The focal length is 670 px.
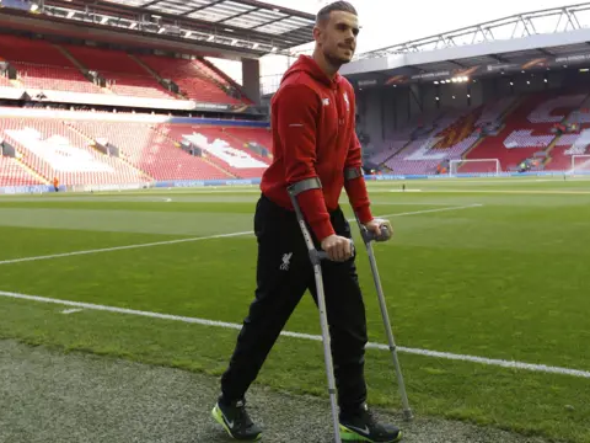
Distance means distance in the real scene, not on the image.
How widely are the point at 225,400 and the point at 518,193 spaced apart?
2160cm

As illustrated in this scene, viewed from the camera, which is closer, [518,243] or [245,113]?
[518,243]

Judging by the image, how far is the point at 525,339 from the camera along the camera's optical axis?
190 inches

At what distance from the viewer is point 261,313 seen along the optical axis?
3374 mm

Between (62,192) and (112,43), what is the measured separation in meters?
27.6

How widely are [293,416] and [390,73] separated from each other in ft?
201

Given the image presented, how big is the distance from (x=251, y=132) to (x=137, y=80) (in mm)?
11654

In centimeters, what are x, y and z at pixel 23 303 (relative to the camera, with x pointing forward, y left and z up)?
(655, 266, -80)

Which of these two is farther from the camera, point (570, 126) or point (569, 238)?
point (570, 126)

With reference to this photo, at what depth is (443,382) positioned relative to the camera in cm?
393

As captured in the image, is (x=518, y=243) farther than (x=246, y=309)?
Yes

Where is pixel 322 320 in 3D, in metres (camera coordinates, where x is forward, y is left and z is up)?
(3.03, -0.12, -0.45)

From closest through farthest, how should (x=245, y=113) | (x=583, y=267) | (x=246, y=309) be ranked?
(x=246, y=309)
(x=583, y=267)
(x=245, y=113)

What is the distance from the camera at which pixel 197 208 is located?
69.1 ft

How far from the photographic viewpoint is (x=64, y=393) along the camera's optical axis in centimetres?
392

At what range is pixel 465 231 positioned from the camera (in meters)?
12.1

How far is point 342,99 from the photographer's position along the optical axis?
3291 millimetres

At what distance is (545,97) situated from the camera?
64.1m

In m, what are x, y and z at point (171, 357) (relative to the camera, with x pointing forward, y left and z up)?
(4.59, 0.84, -0.93)

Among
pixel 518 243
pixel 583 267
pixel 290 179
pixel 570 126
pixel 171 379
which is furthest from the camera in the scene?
pixel 570 126

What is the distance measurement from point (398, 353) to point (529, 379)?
2.95 ft

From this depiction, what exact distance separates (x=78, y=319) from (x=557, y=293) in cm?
440

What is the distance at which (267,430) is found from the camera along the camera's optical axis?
339 centimetres
